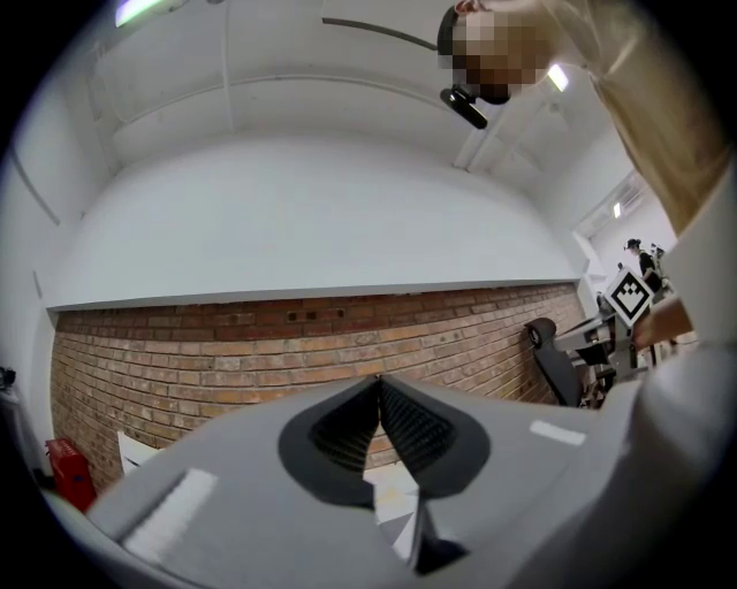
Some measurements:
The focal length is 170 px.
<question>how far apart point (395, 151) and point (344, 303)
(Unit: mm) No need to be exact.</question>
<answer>about 1402 mm</answer>
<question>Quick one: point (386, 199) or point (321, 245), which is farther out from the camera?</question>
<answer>point (386, 199)</answer>
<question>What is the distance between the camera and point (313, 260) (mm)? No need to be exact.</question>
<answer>about 617 mm</answer>
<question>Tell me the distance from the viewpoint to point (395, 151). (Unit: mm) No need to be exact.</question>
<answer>about 1241 mm</answer>
